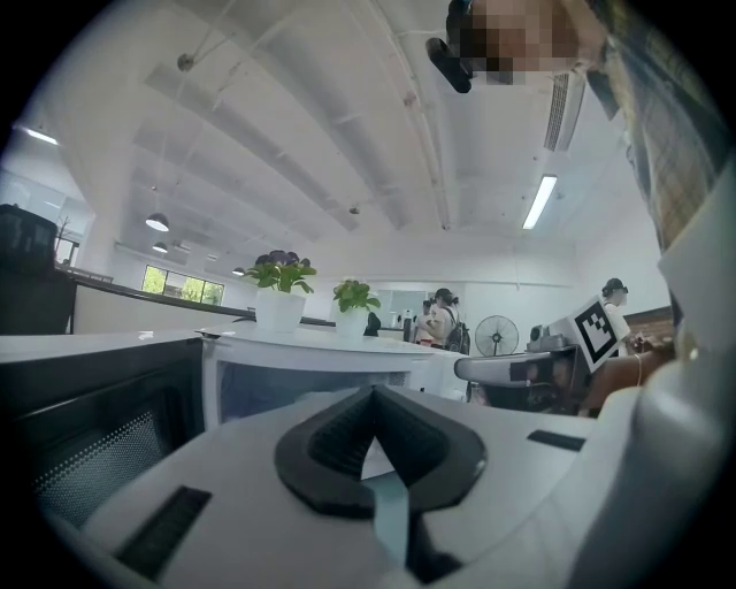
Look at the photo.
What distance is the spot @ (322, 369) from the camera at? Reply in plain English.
It's 0.21 metres away.
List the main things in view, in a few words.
Gripper, potted plants, people, fan, ceiling lights, windows, black-and-white marker
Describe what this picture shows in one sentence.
A fisheye view over a black-jawed gripper shows a bright white room with two potted plants on a white surface, a standing fan and several people in the background.
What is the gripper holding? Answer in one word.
Nothing
